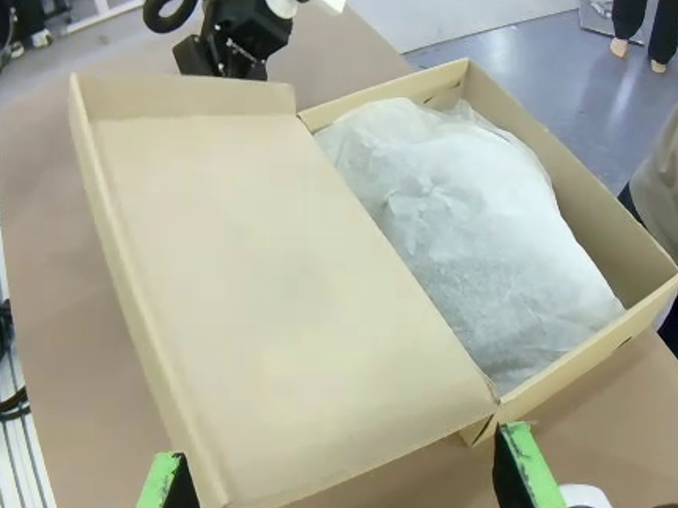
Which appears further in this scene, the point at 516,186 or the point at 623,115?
the point at 623,115

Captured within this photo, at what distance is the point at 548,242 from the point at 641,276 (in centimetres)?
10.1

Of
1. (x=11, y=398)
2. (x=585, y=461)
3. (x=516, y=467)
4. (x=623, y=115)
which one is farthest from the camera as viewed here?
(x=623, y=115)

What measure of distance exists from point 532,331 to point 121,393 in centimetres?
38.5

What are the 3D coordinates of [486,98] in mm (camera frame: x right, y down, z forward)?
(148, -157, 550)

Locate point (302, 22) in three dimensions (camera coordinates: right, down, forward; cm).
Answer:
(-5.5, -35.4, 83.0)

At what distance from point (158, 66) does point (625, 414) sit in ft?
2.559

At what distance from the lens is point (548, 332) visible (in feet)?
1.405

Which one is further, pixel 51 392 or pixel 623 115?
pixel 623 115

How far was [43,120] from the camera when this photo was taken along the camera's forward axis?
822 millimetres

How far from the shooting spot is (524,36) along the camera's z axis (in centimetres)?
201.8

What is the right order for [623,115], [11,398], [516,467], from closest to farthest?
[516,467] → [11,398] → [623,115]

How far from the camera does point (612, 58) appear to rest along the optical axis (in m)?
1.878

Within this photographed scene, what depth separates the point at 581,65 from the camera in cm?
188.0

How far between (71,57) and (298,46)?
191.0 cm

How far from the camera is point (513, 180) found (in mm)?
475

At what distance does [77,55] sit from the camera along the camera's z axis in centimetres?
224.1

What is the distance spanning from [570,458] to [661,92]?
1.793 m

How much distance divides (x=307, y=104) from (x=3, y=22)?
7.760 ft

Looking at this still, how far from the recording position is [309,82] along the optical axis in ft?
2.422

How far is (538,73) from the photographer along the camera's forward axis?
6.162ft

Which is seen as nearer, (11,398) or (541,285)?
(541,285)

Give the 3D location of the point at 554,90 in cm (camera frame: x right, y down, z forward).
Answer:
(73.7, -56.3, 182.2)
